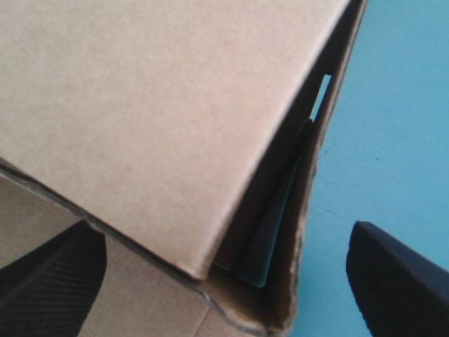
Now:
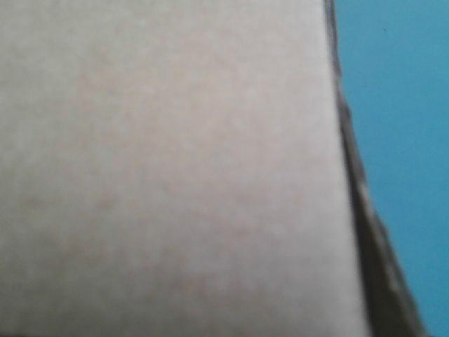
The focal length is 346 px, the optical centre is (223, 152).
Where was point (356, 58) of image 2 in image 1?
[413, 15]
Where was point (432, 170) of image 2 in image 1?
[439, 135]
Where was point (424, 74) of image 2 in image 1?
out of view
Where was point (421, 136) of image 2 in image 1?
[442, 104]
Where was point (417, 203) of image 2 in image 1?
[413, 160]
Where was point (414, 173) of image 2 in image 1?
[422, 135]
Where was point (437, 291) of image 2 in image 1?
[400, 228]
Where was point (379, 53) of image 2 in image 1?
[437, 15]
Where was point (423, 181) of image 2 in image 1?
[427, 143]
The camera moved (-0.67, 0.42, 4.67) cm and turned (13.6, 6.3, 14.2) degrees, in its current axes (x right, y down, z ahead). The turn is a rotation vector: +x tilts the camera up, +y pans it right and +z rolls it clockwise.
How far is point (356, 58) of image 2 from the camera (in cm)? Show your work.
In image 1: (413, 15)
Lens distortion: small
Without the rotation = (413, 15) rotated by (-13.6, -6.3, -14.2) degrees = (330, 74)
Parallax in x = 330 - 356 = -26 px
Pixels from centre = 330 - 223 = 107 px
Depth = (focal length × move right - pixels from centre × move ahead) / parallax = (346 × (-0.67) - 107 × 4.67) / (-26) = (-231.82 - 499.69) / (-26) = -731.51 / (-26) = 28.1 cm
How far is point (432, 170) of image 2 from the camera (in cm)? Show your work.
In image 1: (439, 135)
Lens distortion: small
Without the rotation = (439, 135) rotated by (-13.6, -6.3, -14.2) degrees = (389, 170)
Parallax in x = 389 - 432 = -43 px
Pixels from centre = 389 - 223 = 166 px
Depth = (focal length × move right - pixels from centre × move ahead) / parallax = (346 × (-0.67) - 166 × 4.67) / (-43) = (-231.82 - 775.22) / (-43) = -1007.04 / (-43) = 23.4 cm
